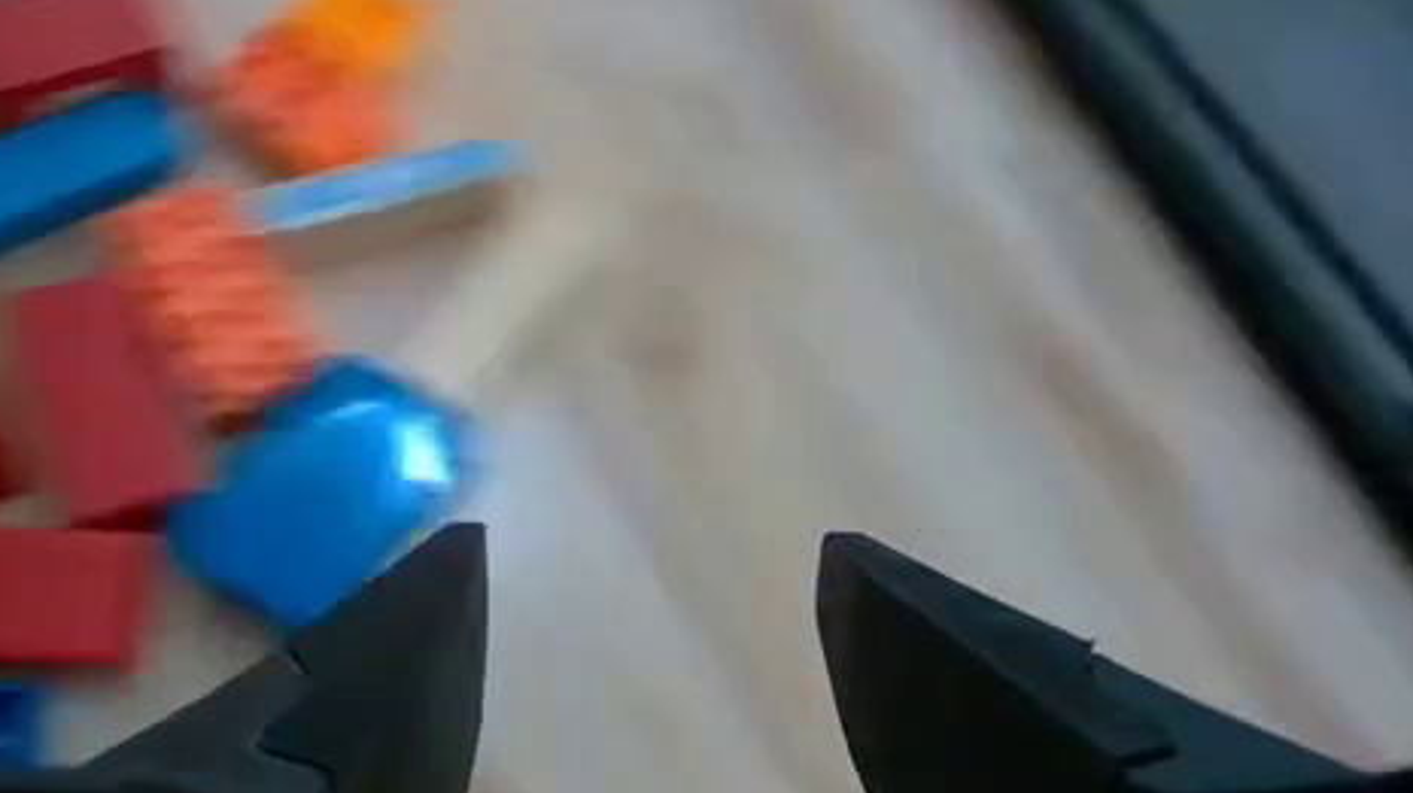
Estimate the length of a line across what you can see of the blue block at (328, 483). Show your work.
Physical size ≈ 6.9 cm
Edge pixels: (205, 581), (436, 399)
Size in pixels = √((436 - 205)² + (581 - 399)²) = 294 px
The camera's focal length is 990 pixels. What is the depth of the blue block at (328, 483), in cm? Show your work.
Distance = focal length × physical size / size in pixels = 990 × 6.9 / 294 = 23.2 cm
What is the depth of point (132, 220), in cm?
25.9
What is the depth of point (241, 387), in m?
0.25
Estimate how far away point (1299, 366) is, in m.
0.36
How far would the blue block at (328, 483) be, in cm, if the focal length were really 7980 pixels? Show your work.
Distance = focal length × physical size / size in pixels = 7980 × 6.9 / 294 = 187.3 cm
